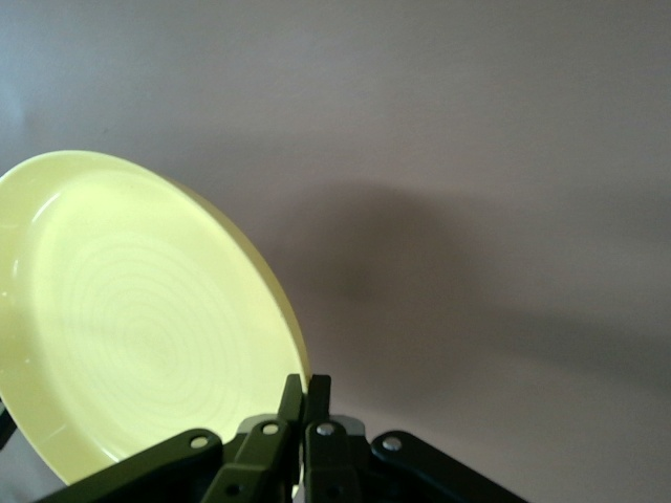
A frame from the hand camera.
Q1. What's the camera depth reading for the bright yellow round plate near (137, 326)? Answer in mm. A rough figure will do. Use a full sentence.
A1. The distance between the lens and the bright yellow round plate near (137, 326) is 195 mm.

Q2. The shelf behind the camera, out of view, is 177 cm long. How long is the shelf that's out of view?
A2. The shelf is 177 cm long.

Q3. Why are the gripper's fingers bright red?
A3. The gripper's fingers are actually black, not bright red.

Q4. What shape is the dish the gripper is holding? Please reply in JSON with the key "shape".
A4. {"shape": "round"}

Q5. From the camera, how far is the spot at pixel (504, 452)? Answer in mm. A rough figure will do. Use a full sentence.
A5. The camera sees the spot at pixel (504, 452) at a depth of 313 mm.

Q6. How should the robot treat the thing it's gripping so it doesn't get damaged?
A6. Grip the rim firmly and lower it gently.

